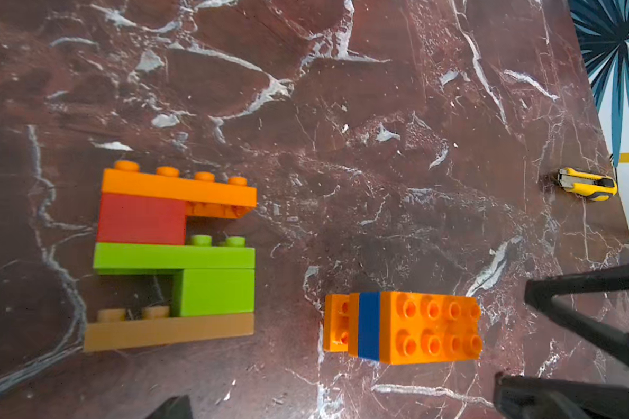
Q: If the hand sits mid-frame, which side of it, right or left, has less room to spare because of the orange brick @ <426, 325>?
A) left
B) right
A: B
Q: Laying a cloth over one half of the frame, right or left, which half leaves the orange brick @ <426, 325> uncovered?
A) right
B) left
A: B
